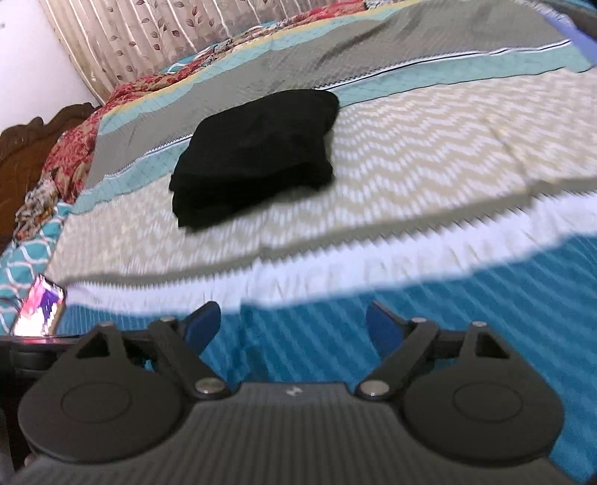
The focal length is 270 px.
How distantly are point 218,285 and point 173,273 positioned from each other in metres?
0.09

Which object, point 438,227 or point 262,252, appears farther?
point 262,252

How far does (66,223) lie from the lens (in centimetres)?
74.0

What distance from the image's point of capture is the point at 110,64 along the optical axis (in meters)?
1.15

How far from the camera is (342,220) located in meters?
0.26

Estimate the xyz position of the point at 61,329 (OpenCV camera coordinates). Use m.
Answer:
(-0.423, 0.163, 0.359)

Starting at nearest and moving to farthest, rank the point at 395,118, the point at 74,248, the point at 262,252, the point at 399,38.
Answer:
the point at 262,252, the point at 395,118, the point at 399,38, the point at 74,248

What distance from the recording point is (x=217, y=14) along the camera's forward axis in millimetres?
979

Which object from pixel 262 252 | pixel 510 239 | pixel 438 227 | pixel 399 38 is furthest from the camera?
pixel 399 38

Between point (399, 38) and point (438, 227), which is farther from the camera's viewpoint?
point (399, 38)

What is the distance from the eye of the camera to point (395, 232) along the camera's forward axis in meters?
0.22

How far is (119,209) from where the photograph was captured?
0.58 metres

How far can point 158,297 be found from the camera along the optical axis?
0.997 feet

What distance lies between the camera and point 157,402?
4.7 centimetres

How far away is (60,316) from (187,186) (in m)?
0.39

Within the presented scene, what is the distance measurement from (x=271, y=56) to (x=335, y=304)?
26.45 inches

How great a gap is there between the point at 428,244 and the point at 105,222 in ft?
2.24

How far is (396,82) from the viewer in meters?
0.42

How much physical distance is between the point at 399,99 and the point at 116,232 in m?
0.58

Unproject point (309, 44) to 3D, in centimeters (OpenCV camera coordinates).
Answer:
(4.3, -48.1, 56.0)

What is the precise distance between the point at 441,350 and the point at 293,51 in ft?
2.34

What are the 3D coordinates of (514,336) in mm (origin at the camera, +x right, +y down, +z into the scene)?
(136, 59, 123)
